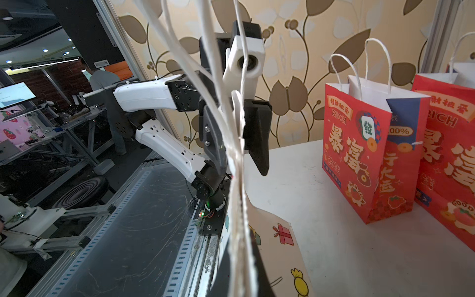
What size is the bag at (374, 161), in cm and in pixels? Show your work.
Actual span ≈ 29.0 cm
Endpoints: (372, 222), (378, 83)
Span in the image = √((378 - 372)² + (222 - 83)²) = 139 px
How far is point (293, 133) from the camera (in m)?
0.759
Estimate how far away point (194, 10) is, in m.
0.562
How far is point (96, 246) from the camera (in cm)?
56.6
